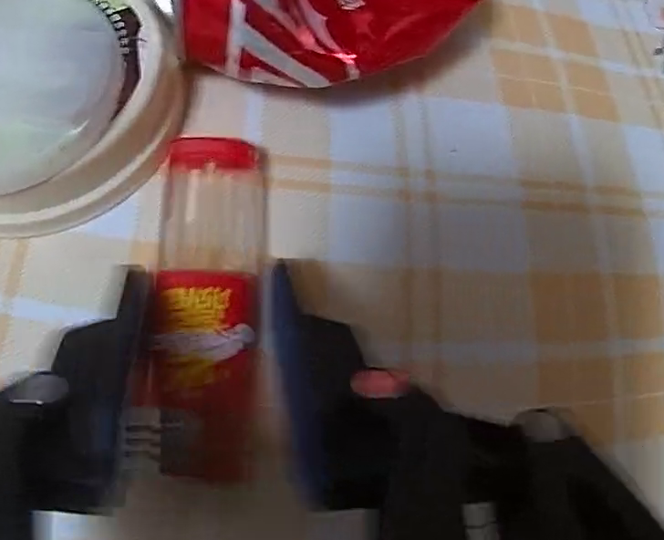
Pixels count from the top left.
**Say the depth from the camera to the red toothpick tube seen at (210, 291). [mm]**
It's roughly 123 millimeters from the lens.

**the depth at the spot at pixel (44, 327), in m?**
0.120 meters.

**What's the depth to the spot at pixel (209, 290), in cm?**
Looks like 12.3 centimeters.

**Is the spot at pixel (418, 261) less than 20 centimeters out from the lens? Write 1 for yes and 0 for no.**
1

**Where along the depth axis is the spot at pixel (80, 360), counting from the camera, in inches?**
Its depth is about 3.4 inches.

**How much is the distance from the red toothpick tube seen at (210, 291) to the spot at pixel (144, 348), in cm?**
Best guess: 2.3 centimeters.

